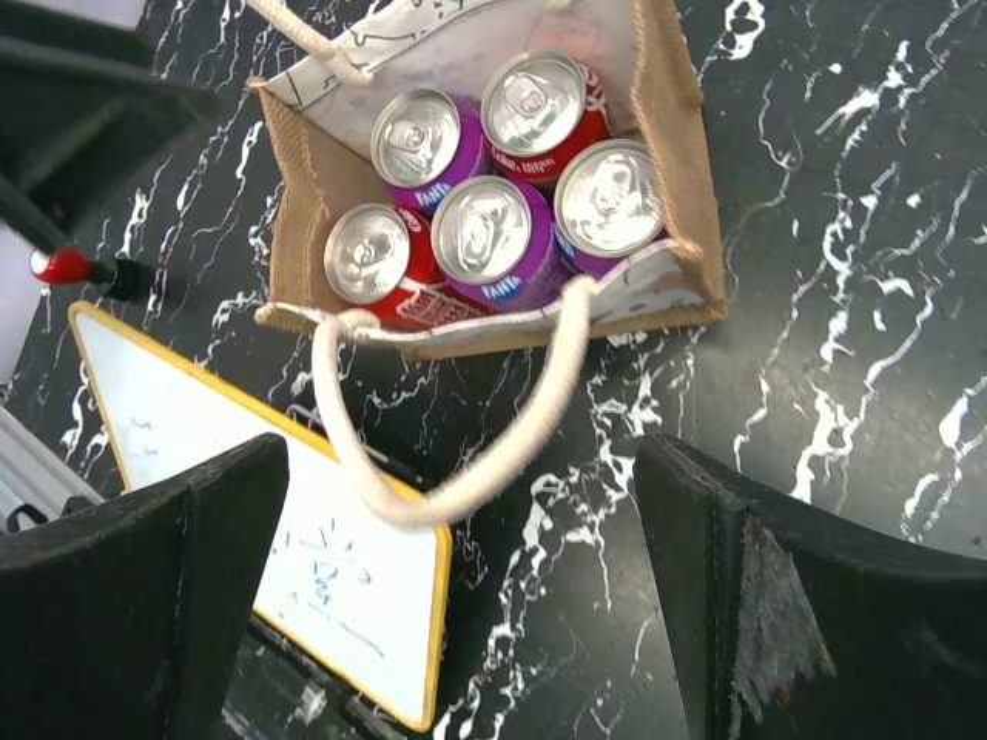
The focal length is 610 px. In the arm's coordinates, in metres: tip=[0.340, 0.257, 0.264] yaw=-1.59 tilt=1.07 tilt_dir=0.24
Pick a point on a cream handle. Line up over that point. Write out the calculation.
Cream handle: at (448, 504)
Where the gripper would land: (512, 446)
Offset right in the image ≈ -0.021 m
Offset up in the image ≈ -0.017 m
Image right, in the arm's axes = (cos(yaw), sin(yaw)) = (cos(-1.59), sin(-1.59)) = (-0.019, -1.000)
Image up, in the arm's axes = (-sin(yaw), cos(yaw)) = (1.000, -0.019)
Move = offset right × image right + offset up × image up = -0.021 × (-0.019, -1.000) + (-0.017) × (1.000, -0.019) = (-0.017, 0.021) m
Target = tip + move = (0.340, 0.257) + (-0.017, 0.021) = (0.323, 0.278) m
Distance to move = √((-0.017)² + 0.021²) = 0.027 m
Already lined up (within 0.02 m)? 0.027 ≥ 0.02, so no
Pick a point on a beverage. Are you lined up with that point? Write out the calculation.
Beverage: at (543, 108)
Where the gripper would land: (512, 446)
Offset right in the image ≈ -0.020 m (as if seen from straight overhead; perspective puts the point's pixel right of the landing spot)
Offset up in the image ≈ 0.163 m
Image right, in the arm's axes = (cos(yaw), sin(yaw)) = (cos(-1.59), sin(-1.59)) = (-0.019, -1.000)
Image up, in the arm's axes = (-sin(yaw), cos(yaw)) = (1.000, -0.019)
Move = offset right × image right + offset up × image up = -0.020 × (-0.019, -1.000) + 0.163 × (1.000, -0.019) = (0.163, 0.017) m
Target = tip + move = (0.340, 0.257) + (0.163, 0.017) = (0.503, 0.274) m
Distance to move = √(0.163² + 0.017²) = 0.164 m
Lined up (within 0.02 m)? 0.164 ≥ 0.02, so no
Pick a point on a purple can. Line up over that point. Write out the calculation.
Purple can: at (426, 137)
Where the gripper would land: (512, 446)
Offset right in the image ≈ -0.084 m
Offset up in the image ≈ 0.161 m
Image right, in the arm's axes = (cos(yaw), sin(yaw)) = (cos(-1.59), sin(-1.59)) = (-0.019, -1.000)
Image up, in the arm's axes = (-sin(yaw), cos(yaw)) = (1.000, -0.019)
Move = offset right × image right + offset up × image up = -0.084 × (-0.019, -1.000) + 0.161 × (1.000, -0.019) = (0.163, 0.081) m
Target = tip + move = (0.340, 0.257) + (0.163, 0.081) = (0.503, 0.338) m
Distance to move = √(0.163² + 0.081²) = 0.182 m
Already lined up (within 0.02 m)? 0.182 ≥ 0.02, so no
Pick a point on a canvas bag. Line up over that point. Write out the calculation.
Canvas bag: at (448, 45)
Where the gripper would land: (512, 446)
Offset right in the image ≈ -0.068 m
Offset up in the image ≈ 0.205 m
Image right, in the arm's axes = (cos(yaw), sin(yaw)) = (cos(-1.59), sin(-1.59)) = (-0.019, -1.000)
Image up, in the arm's axes = (-sin(yaw), cos(yaw)) = (1.000, -0.019)
Move = offset right × image right + offset up × image up = -0.068 × (-0.019, -1.000) + 0.205 × (1.000, -0.019) = (0.206, 0.064) m
Target = tip + move = (0.340, 0.257) + (0.206, 0.064) = (0.546, 0.321) m
Distance to move = √(0.206² + 0.064²) = 0.216 m
Already lined up (within 0.02 m)? 0.216 ≥ 0.02, so no
